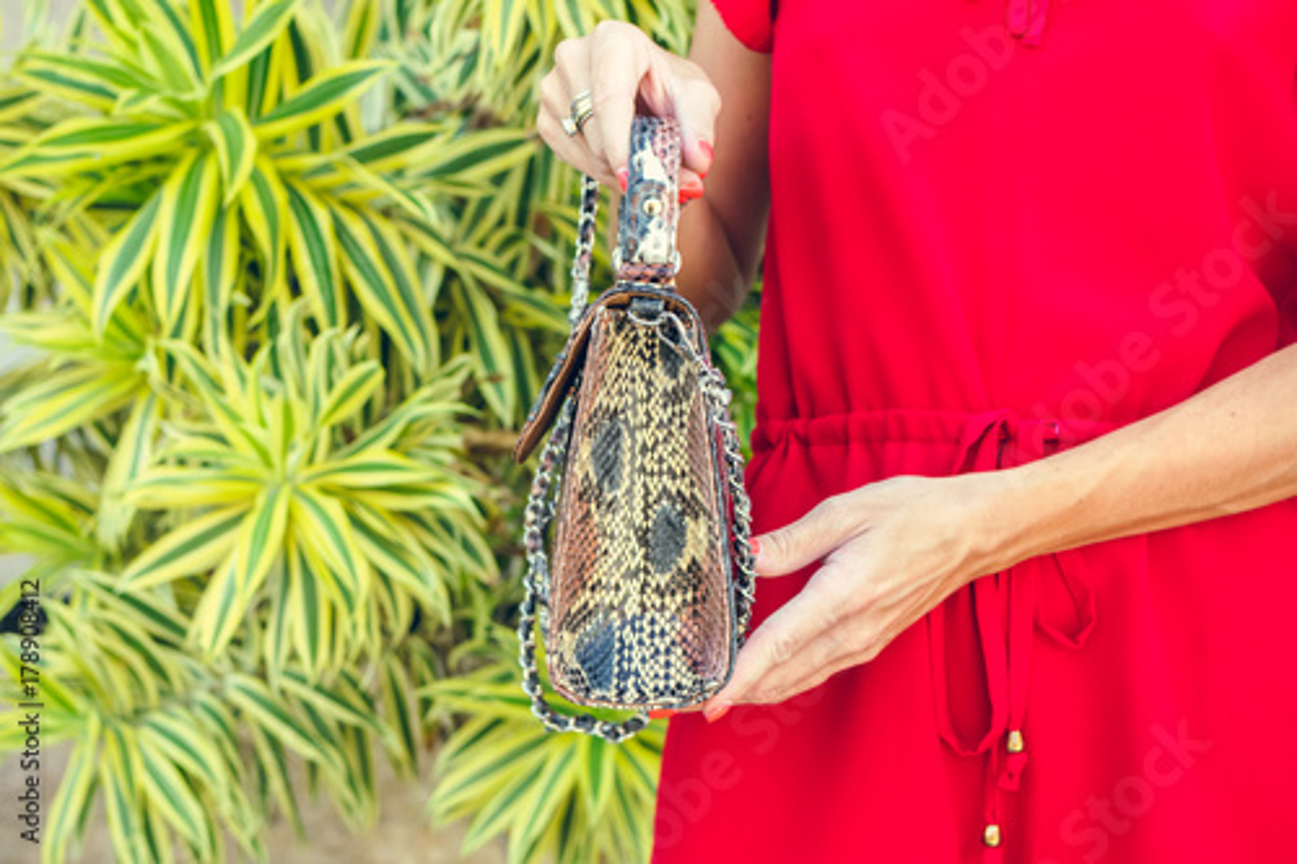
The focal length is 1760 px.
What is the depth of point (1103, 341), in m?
0.853
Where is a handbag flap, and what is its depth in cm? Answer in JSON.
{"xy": [579, 356], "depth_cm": 77.7}
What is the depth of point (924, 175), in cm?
87.9
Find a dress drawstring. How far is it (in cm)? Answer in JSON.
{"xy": [1002, 626], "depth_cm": 84.8}
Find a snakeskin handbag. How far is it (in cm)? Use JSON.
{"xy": [634, 481], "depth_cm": 76.0}
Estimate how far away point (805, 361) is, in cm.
92.0
